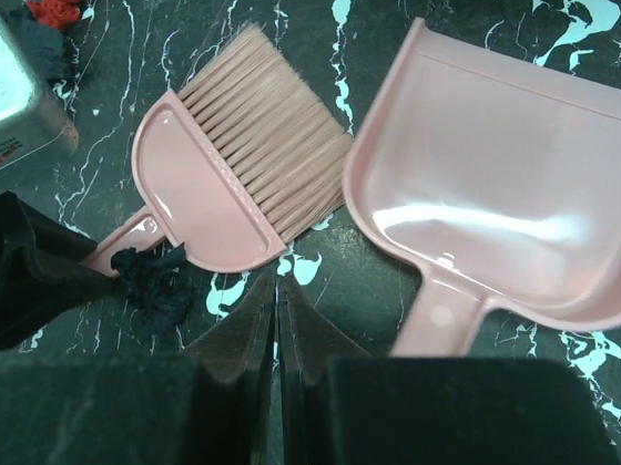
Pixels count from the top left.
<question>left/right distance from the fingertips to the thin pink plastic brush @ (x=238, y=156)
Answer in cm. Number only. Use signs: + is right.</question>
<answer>-2.2</answer>
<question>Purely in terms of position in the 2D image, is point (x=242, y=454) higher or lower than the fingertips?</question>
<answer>lower</answer>
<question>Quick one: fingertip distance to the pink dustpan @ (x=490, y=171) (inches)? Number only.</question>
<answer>5.4</answer>
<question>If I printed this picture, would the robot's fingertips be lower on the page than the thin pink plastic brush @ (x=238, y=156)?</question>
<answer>yes</answer>
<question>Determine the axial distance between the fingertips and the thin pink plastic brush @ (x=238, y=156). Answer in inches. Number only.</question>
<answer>4.3</answer>
